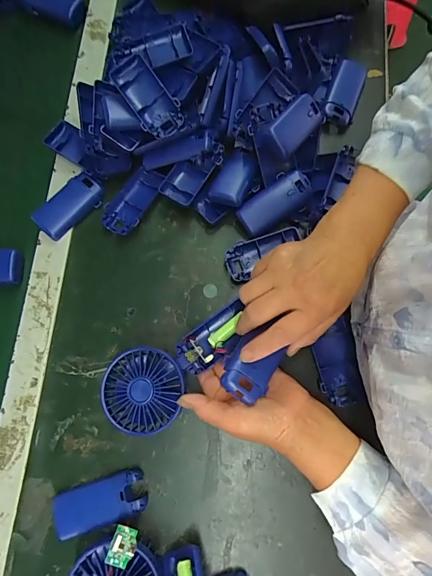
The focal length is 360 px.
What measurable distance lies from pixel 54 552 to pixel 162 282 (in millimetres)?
306

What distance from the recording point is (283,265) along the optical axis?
0.321 m

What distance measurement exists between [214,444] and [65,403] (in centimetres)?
17.3

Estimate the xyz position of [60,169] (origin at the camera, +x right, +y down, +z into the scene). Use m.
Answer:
(-0.200, -0.151, 0.464)

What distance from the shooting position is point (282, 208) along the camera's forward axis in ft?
1.457

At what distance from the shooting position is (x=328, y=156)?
0.449 m

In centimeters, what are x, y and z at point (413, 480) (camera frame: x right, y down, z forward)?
(14.2, 13.9, 26.1)

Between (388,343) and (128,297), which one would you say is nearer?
(388,343)

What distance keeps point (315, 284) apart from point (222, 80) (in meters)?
0.254

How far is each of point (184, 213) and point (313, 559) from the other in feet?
1.330

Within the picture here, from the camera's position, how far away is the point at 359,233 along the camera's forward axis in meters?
0.337

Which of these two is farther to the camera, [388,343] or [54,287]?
[54,287]

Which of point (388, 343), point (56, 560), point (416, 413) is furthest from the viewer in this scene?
point (56, 560)

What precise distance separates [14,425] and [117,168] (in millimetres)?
318

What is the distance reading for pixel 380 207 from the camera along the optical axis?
33.6 cm

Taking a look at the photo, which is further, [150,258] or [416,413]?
[150,258]

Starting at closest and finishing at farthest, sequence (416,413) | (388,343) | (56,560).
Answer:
(416,413) < (388,343) < (56,560)

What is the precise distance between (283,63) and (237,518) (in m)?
0.507

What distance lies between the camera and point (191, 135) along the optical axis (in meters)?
0.423

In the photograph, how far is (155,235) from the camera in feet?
1.484

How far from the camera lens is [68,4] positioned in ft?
1.630

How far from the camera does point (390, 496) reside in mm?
314

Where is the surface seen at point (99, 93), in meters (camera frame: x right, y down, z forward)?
(-0.138, -0.229, 0.428)
